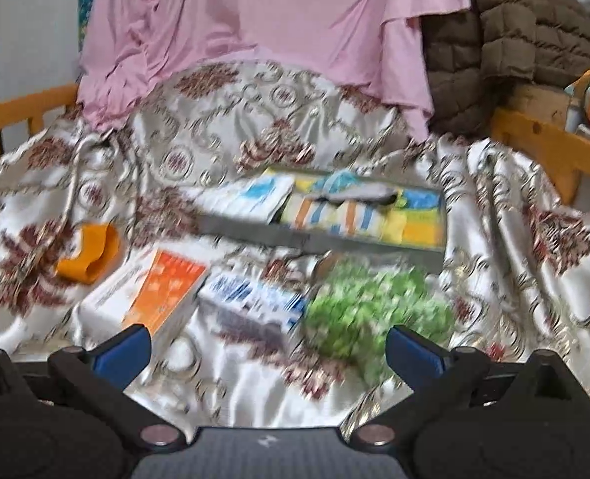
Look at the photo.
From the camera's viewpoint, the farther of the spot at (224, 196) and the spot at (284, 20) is the spot at (284, 20).
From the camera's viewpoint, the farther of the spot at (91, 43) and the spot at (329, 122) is the spot at (91, 43).
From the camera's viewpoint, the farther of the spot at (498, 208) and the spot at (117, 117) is the spot at (117, 117).
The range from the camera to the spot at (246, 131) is 73.5 centimeters.
